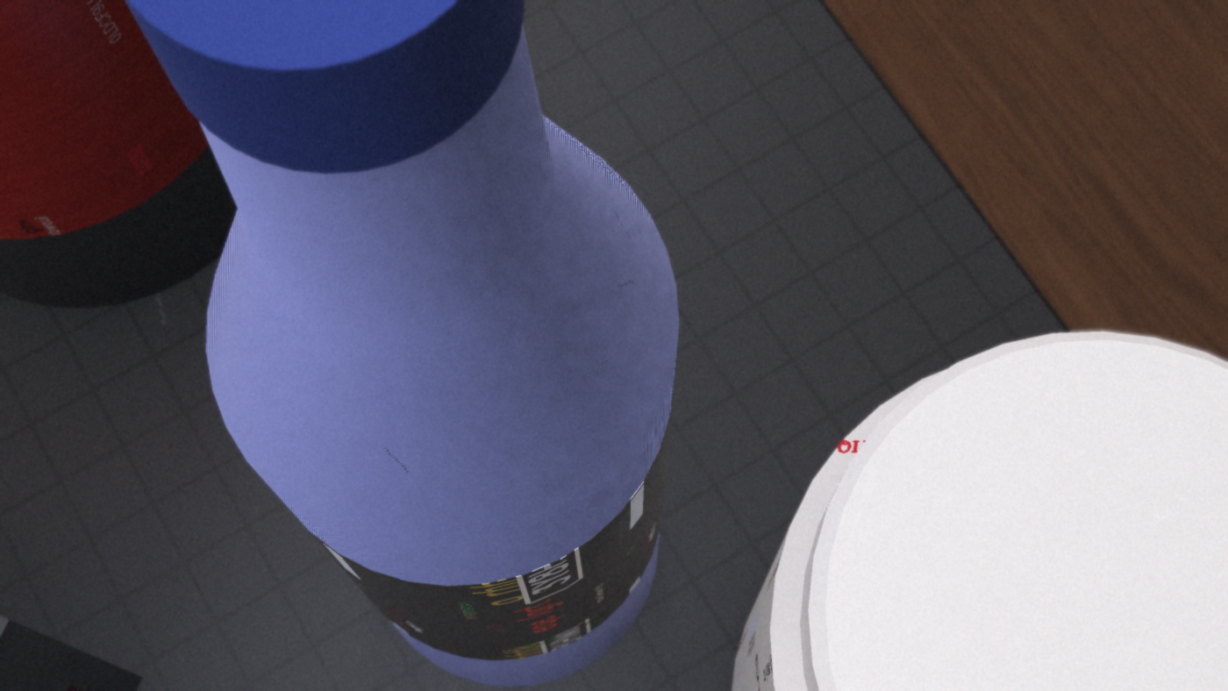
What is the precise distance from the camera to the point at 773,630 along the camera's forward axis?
0.230 m

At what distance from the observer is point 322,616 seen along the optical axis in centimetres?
32.9

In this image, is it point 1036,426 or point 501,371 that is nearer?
point 501,371

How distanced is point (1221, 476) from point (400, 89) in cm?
14.5

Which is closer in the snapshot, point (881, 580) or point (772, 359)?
point (881, 580)

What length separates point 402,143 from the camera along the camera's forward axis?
0.124 metres

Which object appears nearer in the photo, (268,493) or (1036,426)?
(1036,426)

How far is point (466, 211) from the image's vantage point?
142 mm

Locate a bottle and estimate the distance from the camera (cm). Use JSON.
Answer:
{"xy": [434, 320], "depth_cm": 15.9}

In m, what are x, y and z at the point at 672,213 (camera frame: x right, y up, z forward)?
(0.013, 0.029, 0.357)

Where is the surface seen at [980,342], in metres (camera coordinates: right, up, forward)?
(0.079, 0.001, 0.347)

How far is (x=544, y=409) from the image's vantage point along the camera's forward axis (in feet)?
0.586

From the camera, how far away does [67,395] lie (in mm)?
345

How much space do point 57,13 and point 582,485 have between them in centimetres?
12.6

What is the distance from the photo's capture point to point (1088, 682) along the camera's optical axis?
0.208 m

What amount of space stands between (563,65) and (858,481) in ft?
0.588

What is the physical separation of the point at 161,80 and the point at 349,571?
107 mm

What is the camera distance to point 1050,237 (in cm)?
130.3
